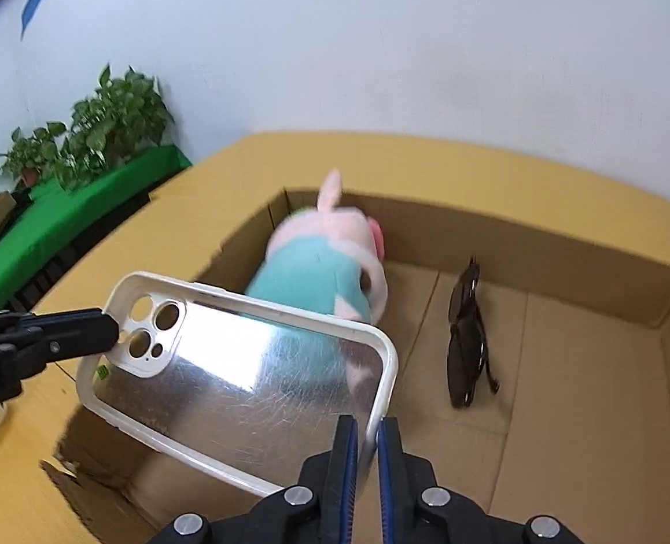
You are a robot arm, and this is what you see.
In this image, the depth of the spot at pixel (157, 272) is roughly 18 inches.
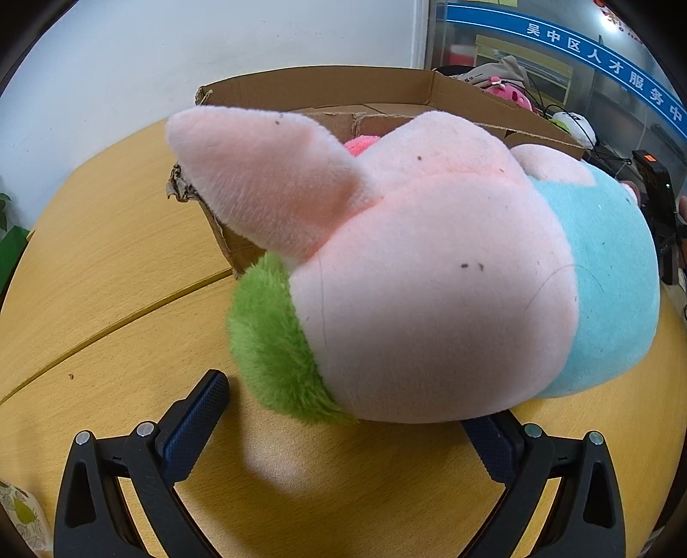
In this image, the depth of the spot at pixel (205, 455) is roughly 4 inches.
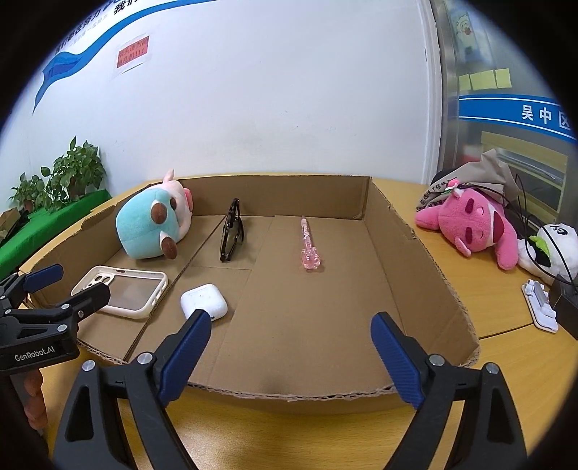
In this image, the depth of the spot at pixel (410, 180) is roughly 33 inches.
